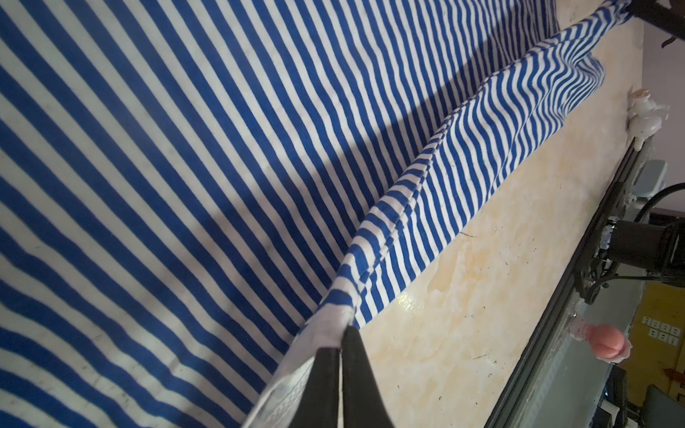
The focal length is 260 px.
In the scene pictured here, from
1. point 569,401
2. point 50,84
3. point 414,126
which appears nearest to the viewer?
point 50,84

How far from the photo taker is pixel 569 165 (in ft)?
1.091

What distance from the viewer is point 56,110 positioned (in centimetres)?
8.4

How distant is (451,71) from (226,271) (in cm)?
18.9

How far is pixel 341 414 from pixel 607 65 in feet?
1.684

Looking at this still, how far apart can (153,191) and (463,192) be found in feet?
0.640

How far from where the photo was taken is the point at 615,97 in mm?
391

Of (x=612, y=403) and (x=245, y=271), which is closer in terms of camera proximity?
(x=245, y=271)

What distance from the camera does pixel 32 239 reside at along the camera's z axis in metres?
0.087

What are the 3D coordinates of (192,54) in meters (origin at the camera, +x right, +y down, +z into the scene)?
(-0.061, -0.060, 0.100)

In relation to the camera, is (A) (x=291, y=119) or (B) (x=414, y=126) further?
(B) (x=414, y=126)

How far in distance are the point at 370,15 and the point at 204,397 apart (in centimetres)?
20.4

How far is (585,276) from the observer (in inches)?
15.80

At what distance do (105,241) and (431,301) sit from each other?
20.9cm

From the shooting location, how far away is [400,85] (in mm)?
161

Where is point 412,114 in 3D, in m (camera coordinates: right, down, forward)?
(0.047, -0.062, 0.170)

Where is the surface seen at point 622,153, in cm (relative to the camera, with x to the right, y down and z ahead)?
(48.8, -9.9, 45.5)

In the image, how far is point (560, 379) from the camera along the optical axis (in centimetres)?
43.5

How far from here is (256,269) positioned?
0.131 metres

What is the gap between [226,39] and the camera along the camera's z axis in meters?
0.106

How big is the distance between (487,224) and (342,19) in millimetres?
207

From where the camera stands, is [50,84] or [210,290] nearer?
[50,84]

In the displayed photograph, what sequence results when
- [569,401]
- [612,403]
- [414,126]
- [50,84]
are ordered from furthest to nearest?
[612,403] → [569,401] → [414,126] → [50,84]
